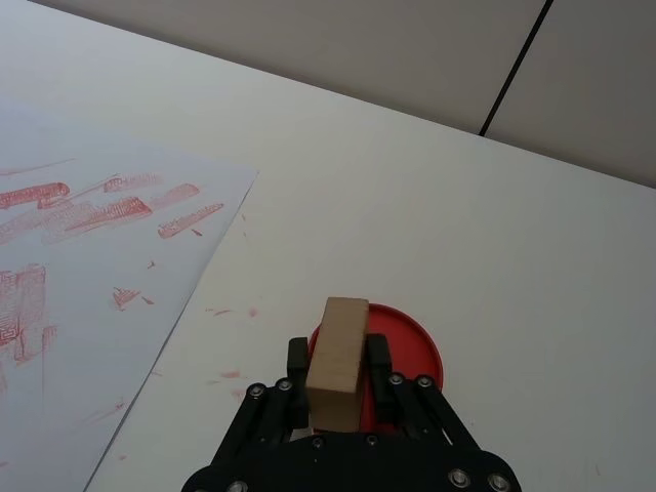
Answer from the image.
<question>I want to know how far the stamp seen at (338, 359) is from the camera. Report lengths in inches.</question>
<answer>about 5.9in</answer>
<question>Please determine whether the spot at (277, 359) is closer to the camera than the spot at (351, 56).</question>
<answer>yes</answer>
<question>i need the depth for the spot at (315, 422)
Report lengths in inches.</question>
<answer>about 6.0in</answer>
<question>depth of the spot at (138, 76)
Report lengths in inches.</question>
<answer>about 12.5in</answer>
<question>From where the camera is, is the spot at (566, 358) the more distant one compared to the spot at (383, 387)?</question>
<answer>yes</answer>
